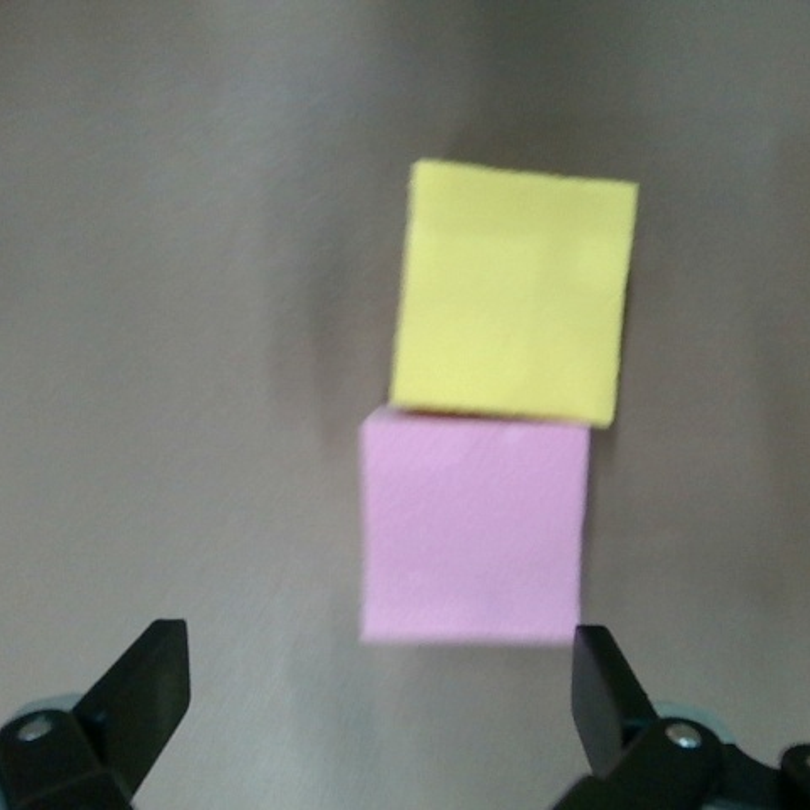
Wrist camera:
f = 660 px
Query: Give the horizontal offset in the image from the fingertips to the slightly turned yellow block at (x=517, y=253). Answer in a sentence.
Result: Lining my fingers up with the slightly turned yellow block at (x=517, y=253) takes a sideways move of 3.5 centimeters to the right.
Query: How much should the hand move in the plane perpendicular to the gripper's axis to point right at the pink block at (x=473, y=502)? Answer in a sentence.
Result: You point straight at the pink block at (x=473, y=502) after moving 2.3 centimeters to the right and 3.7 centimeters up.
Query: Find the depth of the slightly turned yellow block at (x=517, y=253). Answer in a sentence.
Result: The range from the camera to the slightly turned yellow block at (x=517, y=253) is 17.0 centimeters.
Query: Is the slightly turned yellow block at (x=517, y=253) higher or lower than the gripper's aim point in the wrist camera, and by what distance? Answer in a sentence.
Result: In the eye-in-hand camera, the up/down gap between the gripper's aim and the slightly turned yellow block at (x=517, y=253) is 10.3 centimeters up.
Query: How far does the TCP still need to travel forward to reach the level of the pink block at (x=473, y=502)? Answer in a sentence.
Result: The forward distance from the fingertips along the approach axis to the pink block at (x=473, y=502) is 1.3 centimeters.
